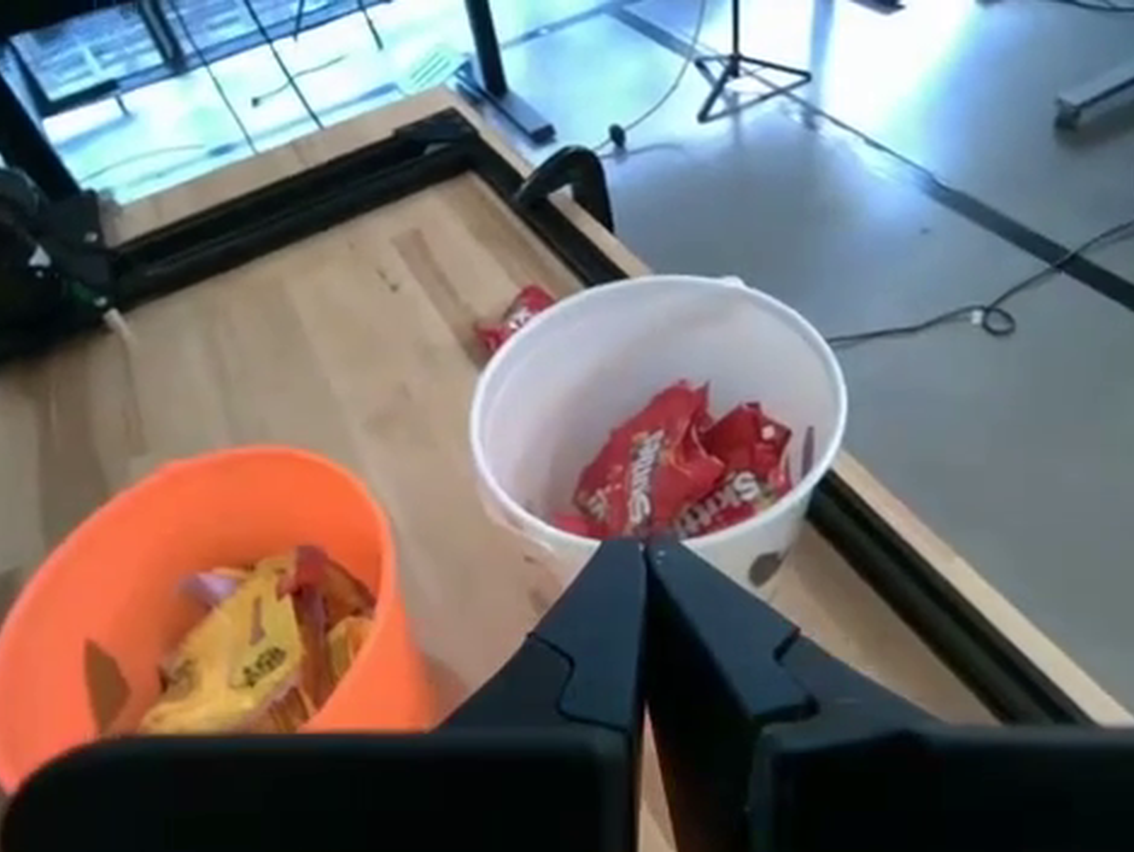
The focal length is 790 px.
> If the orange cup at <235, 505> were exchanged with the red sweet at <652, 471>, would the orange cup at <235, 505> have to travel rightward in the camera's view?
yes
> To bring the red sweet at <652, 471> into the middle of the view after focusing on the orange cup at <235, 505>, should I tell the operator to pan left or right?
right
